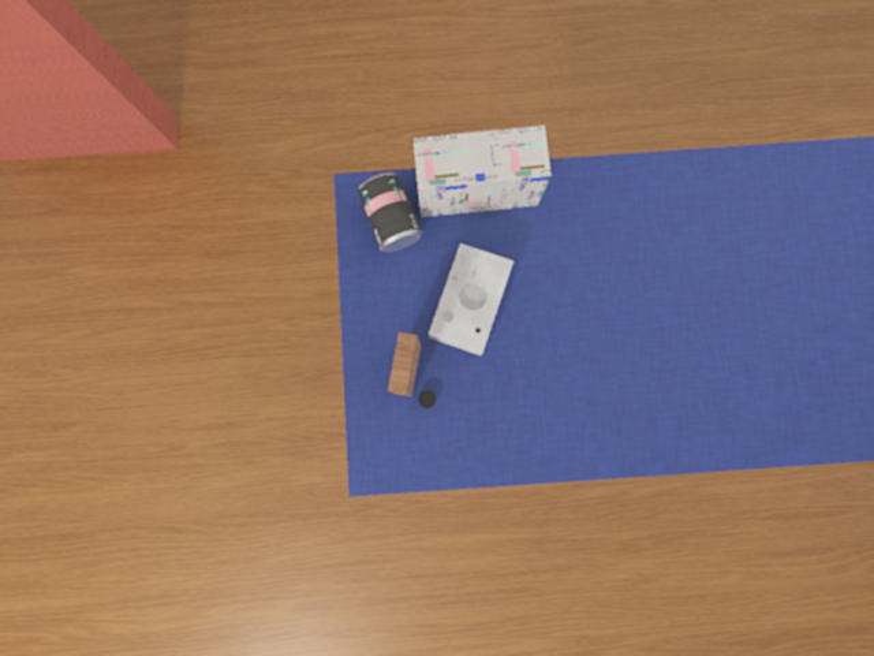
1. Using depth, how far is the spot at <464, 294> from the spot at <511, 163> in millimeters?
216
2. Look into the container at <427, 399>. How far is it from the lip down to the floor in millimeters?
9
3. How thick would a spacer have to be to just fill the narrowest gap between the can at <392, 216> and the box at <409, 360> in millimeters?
152
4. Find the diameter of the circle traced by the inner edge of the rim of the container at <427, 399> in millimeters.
23
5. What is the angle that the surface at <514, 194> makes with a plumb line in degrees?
0
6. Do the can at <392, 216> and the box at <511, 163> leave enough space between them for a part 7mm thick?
yes
